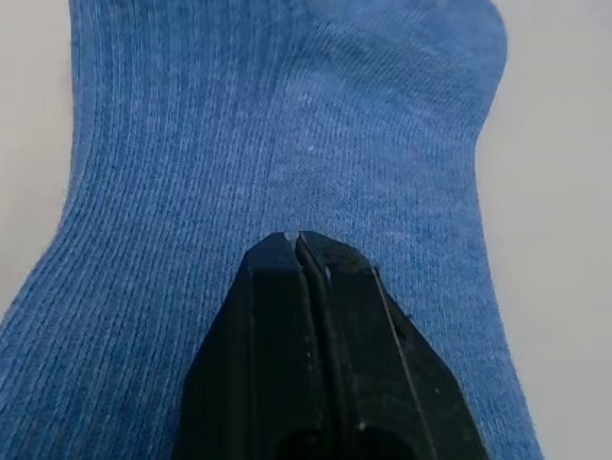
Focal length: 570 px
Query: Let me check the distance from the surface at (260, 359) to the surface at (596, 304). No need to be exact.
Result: ~3 inches
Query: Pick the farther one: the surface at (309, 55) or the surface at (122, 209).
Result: the surface at (309, 55)
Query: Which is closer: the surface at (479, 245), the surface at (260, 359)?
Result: the surface at (260, 359)
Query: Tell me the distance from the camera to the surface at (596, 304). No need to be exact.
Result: ~4 inches
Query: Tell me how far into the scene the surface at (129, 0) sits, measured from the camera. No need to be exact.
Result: ~4 inches
